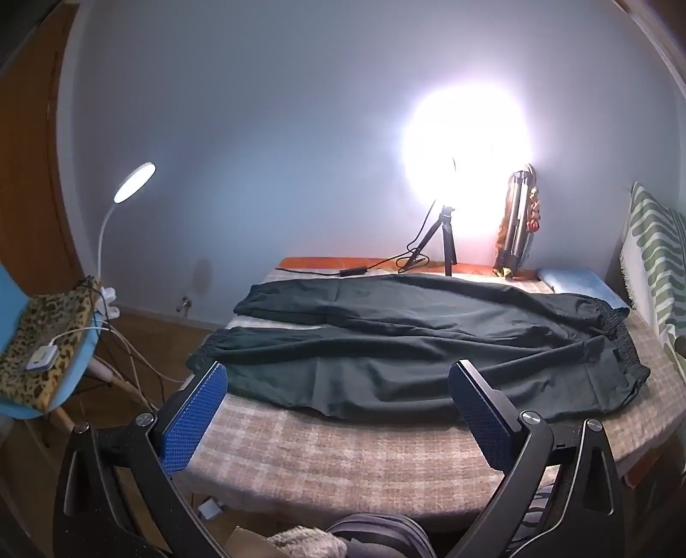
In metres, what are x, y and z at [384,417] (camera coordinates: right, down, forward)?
(0.053, 0.165, 0.297)

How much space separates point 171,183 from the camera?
2.318 ft

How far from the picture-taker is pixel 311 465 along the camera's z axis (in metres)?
0.25

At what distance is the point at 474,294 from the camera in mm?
529

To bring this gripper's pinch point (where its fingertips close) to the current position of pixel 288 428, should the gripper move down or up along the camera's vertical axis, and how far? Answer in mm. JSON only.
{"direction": "down", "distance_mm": 146}

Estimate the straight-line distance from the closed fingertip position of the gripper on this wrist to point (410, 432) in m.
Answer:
0.23

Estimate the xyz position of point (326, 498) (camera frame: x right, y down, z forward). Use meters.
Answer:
(-0.016, 0.225, 0.211)

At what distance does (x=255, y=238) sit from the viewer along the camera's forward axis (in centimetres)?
76.2

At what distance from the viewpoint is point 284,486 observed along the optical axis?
22.3cm

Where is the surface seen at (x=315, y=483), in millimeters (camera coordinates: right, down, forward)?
(-28, 215, 229)

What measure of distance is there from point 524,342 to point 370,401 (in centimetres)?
28.6

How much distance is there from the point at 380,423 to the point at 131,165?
3.641 ft

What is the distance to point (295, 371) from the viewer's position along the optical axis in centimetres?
37.4

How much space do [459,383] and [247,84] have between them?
2.589 feet

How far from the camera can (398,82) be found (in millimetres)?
491

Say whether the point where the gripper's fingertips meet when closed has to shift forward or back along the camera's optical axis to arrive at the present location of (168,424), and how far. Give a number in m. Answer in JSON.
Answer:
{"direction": "back", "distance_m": 0.069}

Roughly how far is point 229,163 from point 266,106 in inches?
7.70

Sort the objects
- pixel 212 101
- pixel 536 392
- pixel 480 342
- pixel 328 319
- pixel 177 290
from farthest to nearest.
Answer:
pixel 177 290, pixel 212 101, pixel 328 319, pixel 480 342, pixel 536 392

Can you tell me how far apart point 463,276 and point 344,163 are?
0.42 meters

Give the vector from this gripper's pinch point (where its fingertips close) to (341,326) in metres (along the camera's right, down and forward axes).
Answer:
(0.001, 0.039, 0.334)

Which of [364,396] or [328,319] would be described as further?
[328,319]

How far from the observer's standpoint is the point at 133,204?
765mm

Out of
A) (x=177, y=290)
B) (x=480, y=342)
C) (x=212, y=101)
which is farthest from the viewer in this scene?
(x=177, y=290)

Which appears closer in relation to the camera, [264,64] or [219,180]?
[264,64]

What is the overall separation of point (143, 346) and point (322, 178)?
96.7 cm

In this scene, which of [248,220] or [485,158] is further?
[248,220]

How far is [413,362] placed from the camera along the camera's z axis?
37.8 centimetres
